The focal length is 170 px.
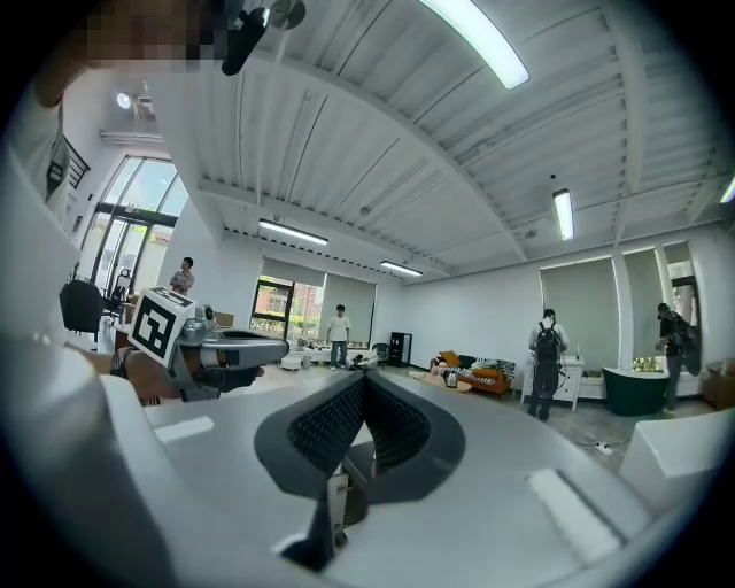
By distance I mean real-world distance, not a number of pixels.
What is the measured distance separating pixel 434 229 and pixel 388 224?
0.786 metres

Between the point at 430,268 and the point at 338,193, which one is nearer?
the point at 338,193

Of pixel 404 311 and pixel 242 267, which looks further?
pixel 404 311

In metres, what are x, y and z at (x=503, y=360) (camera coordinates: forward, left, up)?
(2.955, -2.861, -1.531)

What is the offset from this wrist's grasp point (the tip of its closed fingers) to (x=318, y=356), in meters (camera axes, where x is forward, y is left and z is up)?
(4.170, 1.282, -1.757)

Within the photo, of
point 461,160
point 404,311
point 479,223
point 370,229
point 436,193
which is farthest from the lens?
point 404,311

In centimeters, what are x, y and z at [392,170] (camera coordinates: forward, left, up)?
(170.1, -26.9, 129.8)

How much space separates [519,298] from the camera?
2965mm

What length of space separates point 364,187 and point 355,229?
0.995 m

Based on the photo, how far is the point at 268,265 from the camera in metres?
4.092

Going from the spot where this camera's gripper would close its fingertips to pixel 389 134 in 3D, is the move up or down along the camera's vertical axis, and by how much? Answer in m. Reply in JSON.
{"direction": "up", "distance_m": 1.451}

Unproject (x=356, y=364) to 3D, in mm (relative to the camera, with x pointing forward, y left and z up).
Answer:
(3914, 269, -1833)

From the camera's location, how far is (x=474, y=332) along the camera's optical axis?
12.019ft

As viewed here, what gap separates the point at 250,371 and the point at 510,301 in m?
4.367

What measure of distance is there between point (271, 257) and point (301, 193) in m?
2.541

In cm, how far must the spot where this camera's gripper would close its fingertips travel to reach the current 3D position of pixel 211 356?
16.4

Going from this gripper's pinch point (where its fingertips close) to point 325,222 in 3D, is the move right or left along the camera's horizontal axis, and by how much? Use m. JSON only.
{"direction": "left", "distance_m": 0.687}

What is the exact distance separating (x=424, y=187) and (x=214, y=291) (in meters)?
4.646

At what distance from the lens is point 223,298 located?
11.049 ft

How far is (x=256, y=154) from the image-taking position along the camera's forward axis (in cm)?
149.0

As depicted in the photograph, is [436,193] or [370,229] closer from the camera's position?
[436,193]

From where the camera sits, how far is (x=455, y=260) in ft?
12.667

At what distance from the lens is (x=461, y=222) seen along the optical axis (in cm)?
243.8

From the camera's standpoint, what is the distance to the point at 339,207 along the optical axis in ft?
8.051

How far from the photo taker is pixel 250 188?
6.769 ft

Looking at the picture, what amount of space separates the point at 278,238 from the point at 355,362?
3.526 meters

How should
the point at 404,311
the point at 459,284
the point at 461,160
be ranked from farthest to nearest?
the point at 404,311 → the point at 459,284 → the point at 461,160
